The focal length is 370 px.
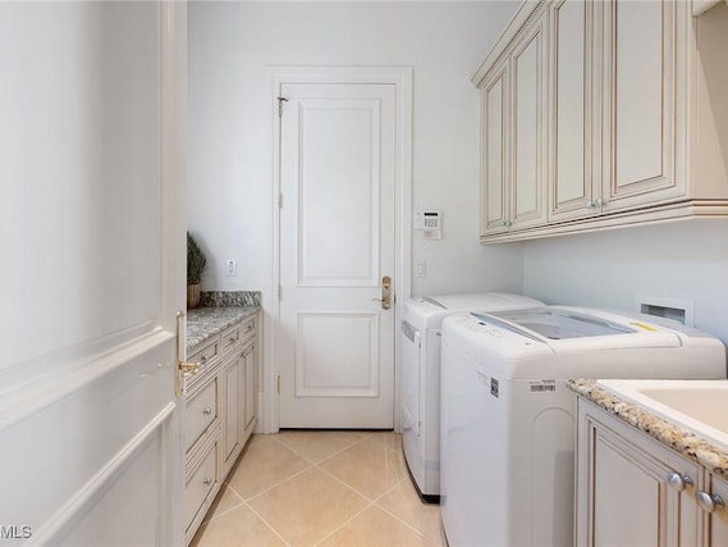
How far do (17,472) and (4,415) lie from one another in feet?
0.23

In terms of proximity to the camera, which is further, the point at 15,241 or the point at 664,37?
the point at 664,37

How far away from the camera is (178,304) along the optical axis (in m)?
0.79

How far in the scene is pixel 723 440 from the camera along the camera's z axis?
634 mm

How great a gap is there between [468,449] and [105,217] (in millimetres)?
1286

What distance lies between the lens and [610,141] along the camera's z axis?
128 centimetres

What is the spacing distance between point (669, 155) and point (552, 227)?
2.15 ft

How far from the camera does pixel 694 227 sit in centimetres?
129

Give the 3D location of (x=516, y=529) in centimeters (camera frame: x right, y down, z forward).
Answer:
(43, 73, 106)

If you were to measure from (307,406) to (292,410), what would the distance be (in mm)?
109

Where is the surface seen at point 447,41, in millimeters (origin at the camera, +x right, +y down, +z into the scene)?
(560, -1573, 2518)

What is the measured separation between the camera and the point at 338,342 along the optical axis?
2.55 m

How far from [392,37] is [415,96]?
427 millimetres

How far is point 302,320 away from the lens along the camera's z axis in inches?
100

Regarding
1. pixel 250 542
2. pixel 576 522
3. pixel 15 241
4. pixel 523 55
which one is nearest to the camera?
pixel 15 241

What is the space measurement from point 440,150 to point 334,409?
1933mm

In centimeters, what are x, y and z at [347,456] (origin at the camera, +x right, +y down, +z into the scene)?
(-11, 111, 222)

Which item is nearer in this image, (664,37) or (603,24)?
(664,37)

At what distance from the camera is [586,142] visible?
4.63ft

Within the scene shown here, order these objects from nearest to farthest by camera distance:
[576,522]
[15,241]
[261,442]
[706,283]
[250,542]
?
[15,241] → [576,522] → [706,283] → [250,542] → [261,442]

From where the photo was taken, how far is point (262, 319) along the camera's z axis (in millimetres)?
2526

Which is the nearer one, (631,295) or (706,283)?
(706,283)

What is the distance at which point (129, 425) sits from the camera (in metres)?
0.58
